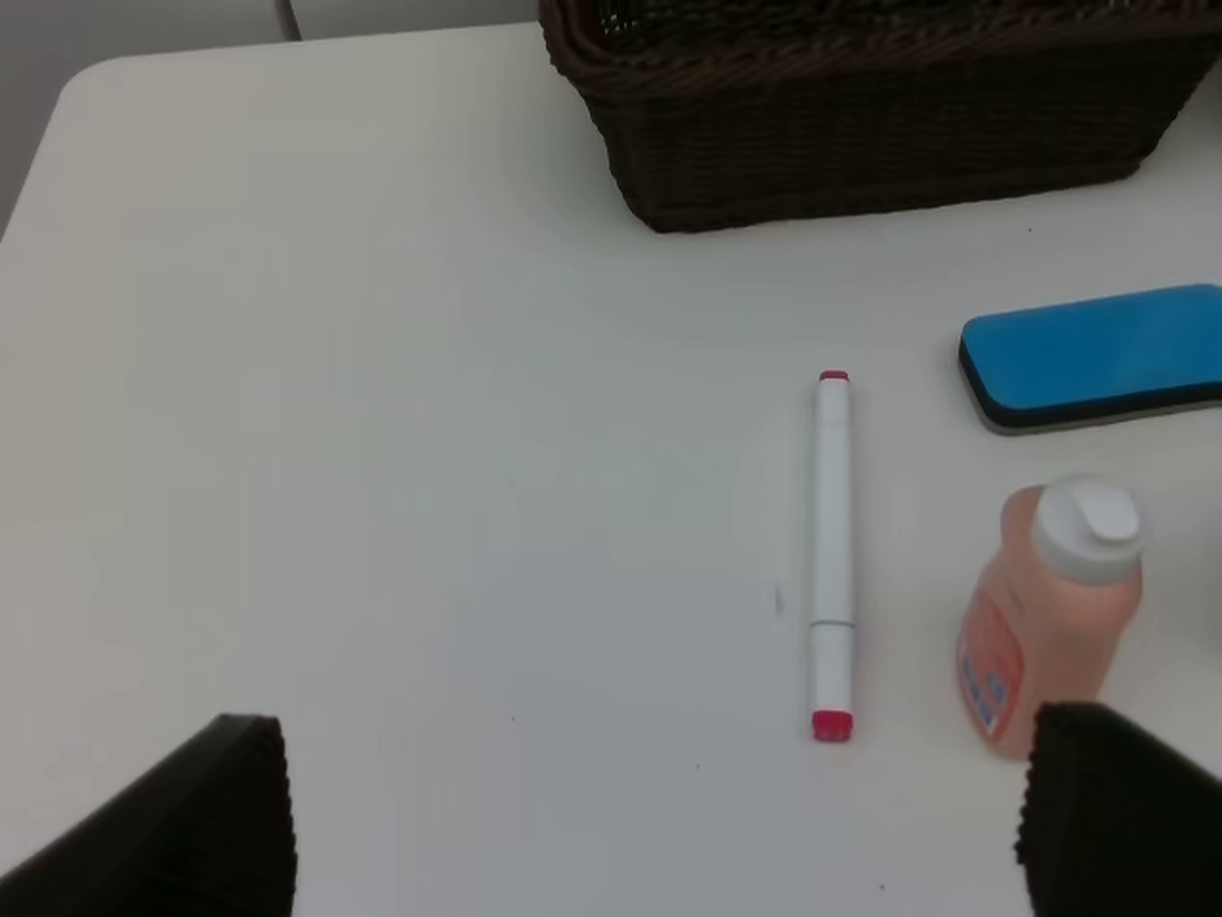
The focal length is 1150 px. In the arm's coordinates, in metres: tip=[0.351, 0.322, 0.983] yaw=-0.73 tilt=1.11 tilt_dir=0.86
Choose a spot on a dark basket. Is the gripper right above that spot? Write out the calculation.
Dark basket: pixel (879, 115)
Where the gripper would land: below the image
Error right in the image ≈ 0.099 m
Error up in the image ≈ 0.357 m
Image right, in the arm's axes = (cos(yaw), sin(yaw)) = (cos(-0.73), sin(-0.73)) = (0.745, -0.667)
Image up, in the arm's axes = (-sin(yaw), cos(yaw)) = (0.667, 0.745)
Move = error right × image right + error up × image up = 0.099 × (0.745, -0.667) + 0.357 × (0.667, 0.745) = (0.312, 0.200) m
New position = tip + move = (0.351, 0.322) + (0.312, 0.200) = (0.663, 0.522) m
Length of the move = √(0.312² + 0.200²) = 0.371 m
Lined up (within 0.02 m)? 0.371 ≥ 0.02, so no
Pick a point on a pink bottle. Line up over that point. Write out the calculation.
Pink bottle: pixel (1051, 619)
Where the gripper would land: below the image
Error right in the image ≈ 0.107 m
Error up in the image ≈ 0.110 m
Image right, in the arm's axes = (cos(yaw), sin(yaw)) = (cos(-0.73), sin(-0.73)) = (0.745, -0.667)
Image up, in the arm's axes = (-sin(yaw), cos(yaw)) = (0.667, 0.745)
Move = error right × image right + error up × image up = 0.107 × (0.745, -0.667) + 0.110 × (0.667, 0.745) = (0.153, 0.011) m
New position = tip + move = (0.351, 0.322) + (0.153, 0.011) = (0.504, 0.333) m
Length of the move = √(0.153² + 0.011²) = 0.153 m
Lined up before the move (within 0.02 m)? 0.153 ≥ 0.02, so no
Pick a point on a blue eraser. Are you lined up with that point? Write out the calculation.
Blue eraser: pixel (1098, 356)
Where the gripper would land: below the image
Error right in the image ≈ 0.179 m
Error up in the image ≈ 0.270 m
Image right, in the arm's axes = (cos(yaw), sin(yaw)) = (cos(-0.73), sin(-0.73)) = (0.745, -0.667)
Image up, in the arm's axes = (-sin(yaw), cos(yaw)) = (0.667, 0.745)
Move = error right × image right + error up × image up = 0.179 × (0.745, -0.667) + 0.270 × (0.667, 0.745) = (0.313, 0.082) m
New position = tip + move = (0.351, 0.322) + (0.313, 0.082) = (0.664, 0.404) m
Length of the move = √(0.313² + 0.082²) = 0.324 m
Lined up (within 0.02 m)? 0.324 ≥ 0.02, so no
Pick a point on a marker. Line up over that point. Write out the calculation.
Marker: pixel (835, 554)
Where the gripper would land: below the image
Error right in the image ≈ 0.067 m
Error up in the image ≈ 0.183 m
Image right, in the arm's axes = (cos(yaw), sin(yaw)) = (cos(-0.73), sin(-0.73)) = (0.745, -0.667)
Image up, in the arm's axes = (-sin(yaw), cos(yaw)) = (0.667, 0.745)
Move = error right × image right + error up × image up = 0.067 × (0.745, -0.667) + 0.183 × (0.667, 0.745) = (0.172, 0.092) m
New position = tip + move = (0.351, 0.322) + (0.172, 0.092) = (0.523, 0.414) m
Length of the move = √(0.172² + 0.092²) = 0.195 m
Lined up before the move (within 0.02 m)? 0.195 ≥ 0.02, so no
